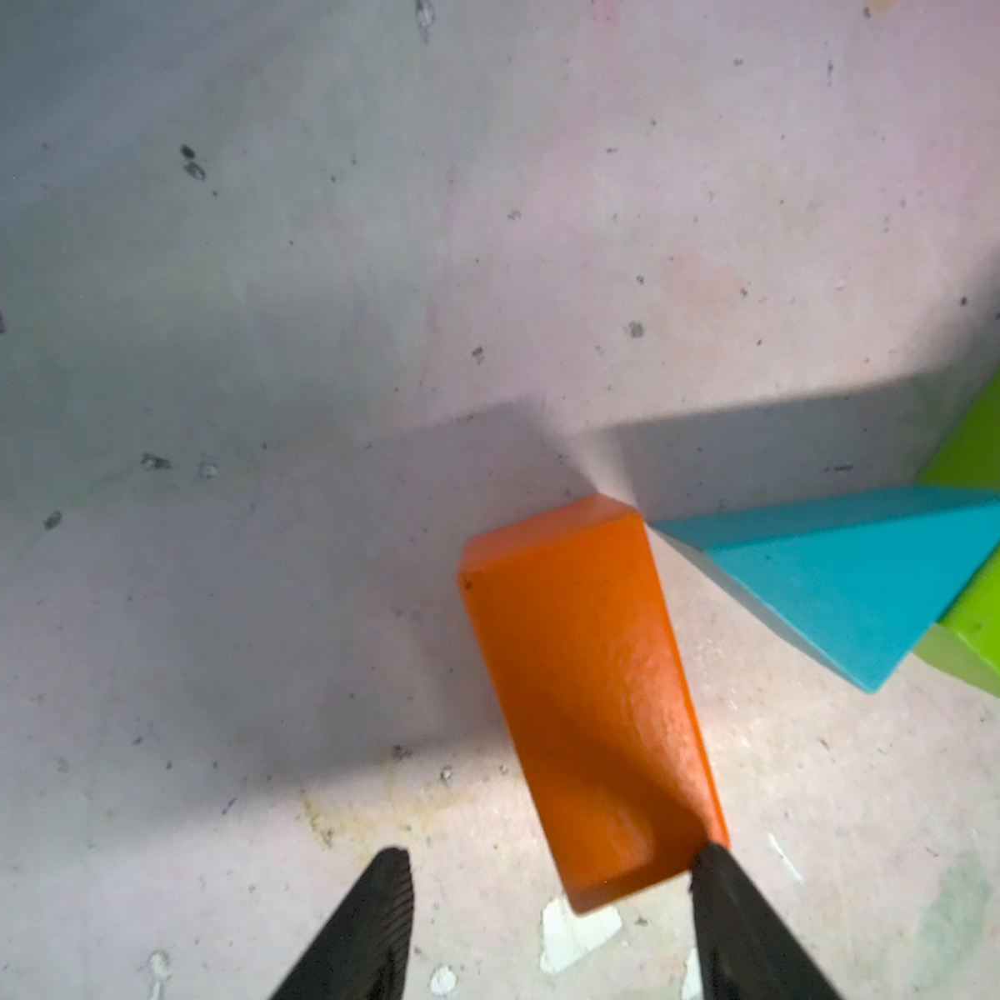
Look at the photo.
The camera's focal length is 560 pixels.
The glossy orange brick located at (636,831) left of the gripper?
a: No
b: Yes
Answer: a
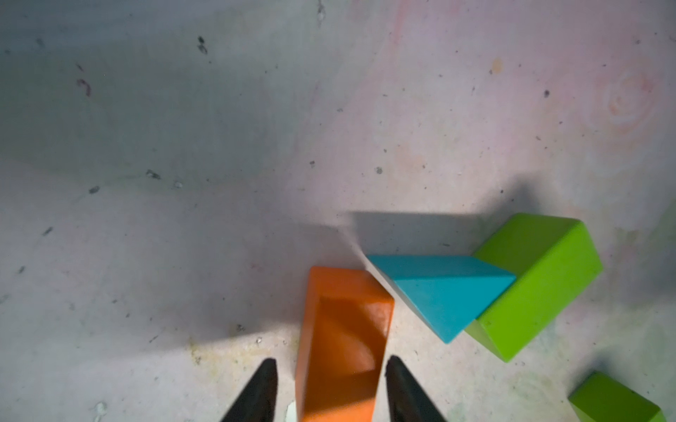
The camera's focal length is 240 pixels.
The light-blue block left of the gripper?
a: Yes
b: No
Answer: b
